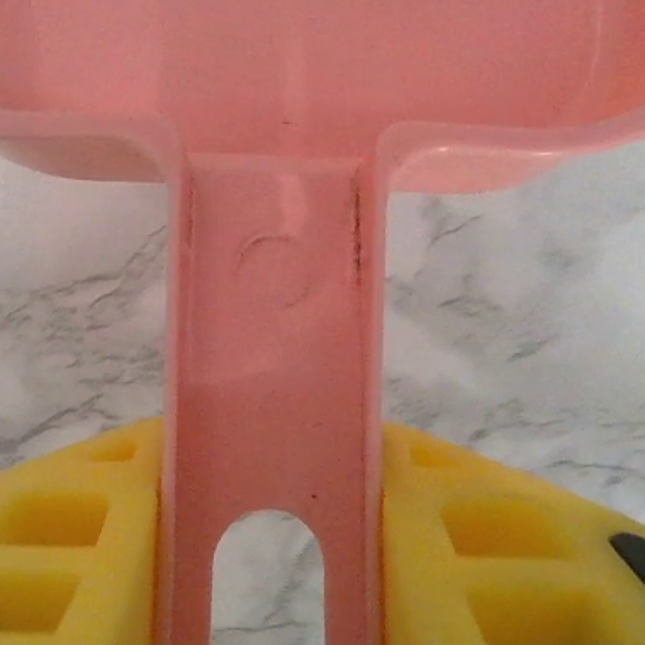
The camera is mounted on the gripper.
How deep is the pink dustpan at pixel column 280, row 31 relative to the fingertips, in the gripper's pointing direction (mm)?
56 millimetres.
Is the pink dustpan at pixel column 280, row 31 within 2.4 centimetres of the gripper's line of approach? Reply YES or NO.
NO.
